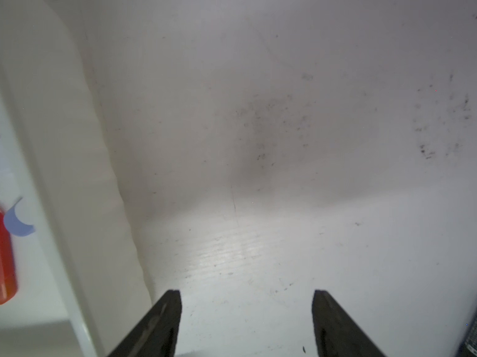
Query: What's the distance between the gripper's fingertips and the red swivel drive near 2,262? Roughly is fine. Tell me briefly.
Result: Around 17 centimetres to the red swivel drive near 2,262.
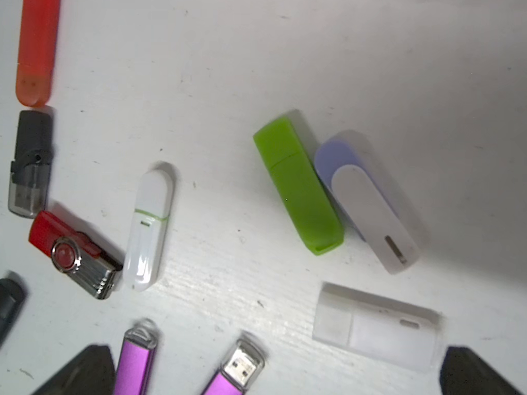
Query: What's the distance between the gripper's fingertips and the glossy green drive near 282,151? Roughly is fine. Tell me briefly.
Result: Around 8 centimetres to the glossy green drive near 282,151.
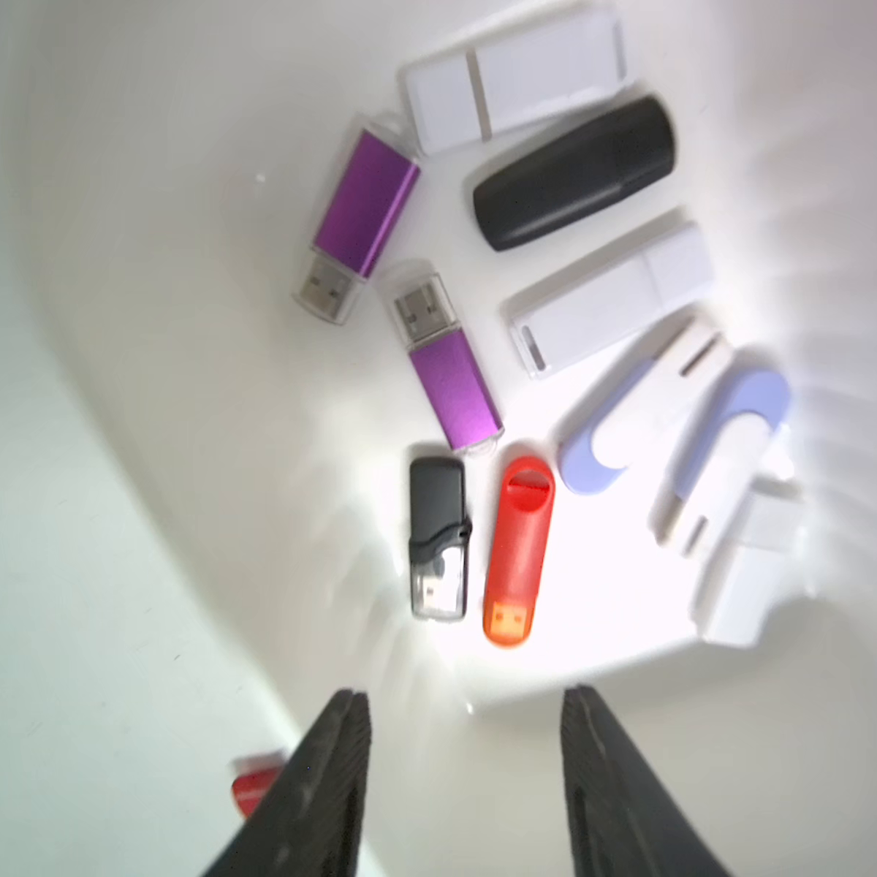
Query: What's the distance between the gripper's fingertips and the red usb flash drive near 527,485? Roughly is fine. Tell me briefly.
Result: Around 7 centimetres to the red usb flash drive near 527,485.
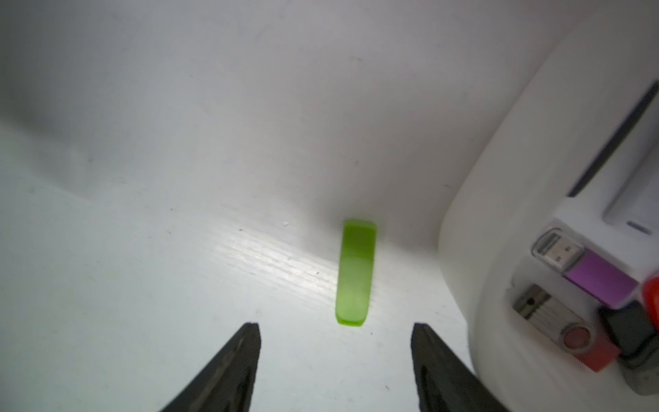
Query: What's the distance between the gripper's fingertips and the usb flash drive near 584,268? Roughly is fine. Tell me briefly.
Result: Around 13 centimetres to the usb flash drive near 584,268.
